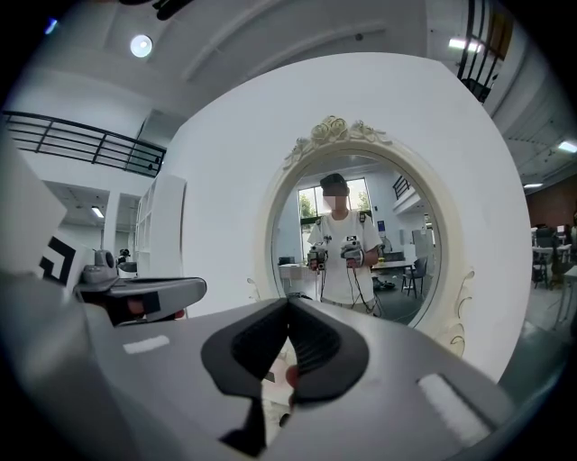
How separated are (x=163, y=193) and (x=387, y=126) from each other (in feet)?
4.614

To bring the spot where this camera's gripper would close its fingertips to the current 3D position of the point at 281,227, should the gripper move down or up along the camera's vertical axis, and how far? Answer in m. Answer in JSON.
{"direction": "up", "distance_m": 0.061}

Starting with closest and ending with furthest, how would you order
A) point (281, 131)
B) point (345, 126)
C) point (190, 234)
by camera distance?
point (345, 126) < point (281, 131) < point (190, 234)

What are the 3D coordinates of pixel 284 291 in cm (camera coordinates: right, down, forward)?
(-1.0, 19.2, 40.1)

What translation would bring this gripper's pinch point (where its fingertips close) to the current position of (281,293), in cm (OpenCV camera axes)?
(-1.1, 14.6, 29.0)

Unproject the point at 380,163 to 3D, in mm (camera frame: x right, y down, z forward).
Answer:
(252, -181, 306)

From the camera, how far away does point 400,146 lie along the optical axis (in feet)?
0.785

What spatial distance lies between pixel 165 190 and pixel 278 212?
1111 millimetres

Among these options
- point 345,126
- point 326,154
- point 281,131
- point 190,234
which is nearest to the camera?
point 345,126

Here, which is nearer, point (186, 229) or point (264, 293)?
point (264, 293)

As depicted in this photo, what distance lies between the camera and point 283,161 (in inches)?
15.29

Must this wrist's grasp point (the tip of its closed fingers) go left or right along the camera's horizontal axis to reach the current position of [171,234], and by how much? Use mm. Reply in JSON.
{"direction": "left", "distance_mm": 940}

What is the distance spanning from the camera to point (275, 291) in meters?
0.383

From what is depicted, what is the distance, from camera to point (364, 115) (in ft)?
0.972

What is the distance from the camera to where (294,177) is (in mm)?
392

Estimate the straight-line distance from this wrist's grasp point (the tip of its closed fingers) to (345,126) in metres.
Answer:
0.405

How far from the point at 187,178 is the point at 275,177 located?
3.597ft

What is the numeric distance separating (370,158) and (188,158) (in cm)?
148.0

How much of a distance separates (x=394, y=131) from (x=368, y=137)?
0.286 ft

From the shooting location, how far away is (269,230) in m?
0.400

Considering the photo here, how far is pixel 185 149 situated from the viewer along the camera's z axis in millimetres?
1183

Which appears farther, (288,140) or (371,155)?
(288,140)

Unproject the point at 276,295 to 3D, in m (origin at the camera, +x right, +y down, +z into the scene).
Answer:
(-0.033, 0.197, 0.380)

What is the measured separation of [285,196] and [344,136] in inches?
9.42

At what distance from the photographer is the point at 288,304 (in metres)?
0.101

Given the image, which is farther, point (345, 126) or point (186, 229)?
point (186, 229)

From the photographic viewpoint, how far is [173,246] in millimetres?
917
